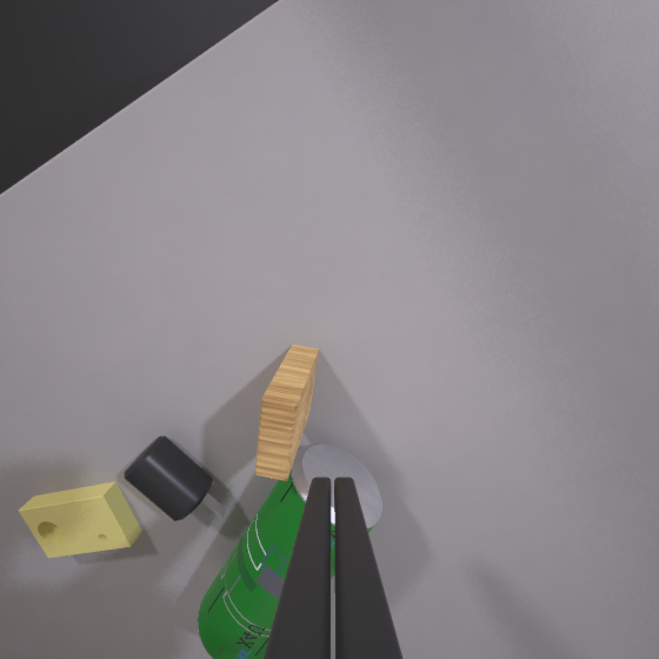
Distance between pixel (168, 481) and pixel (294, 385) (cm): 11 centimetres
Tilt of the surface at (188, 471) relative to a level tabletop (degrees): 90 degrees
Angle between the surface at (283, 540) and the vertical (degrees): 61 degrees
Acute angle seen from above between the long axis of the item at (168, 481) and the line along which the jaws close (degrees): 46 degrees
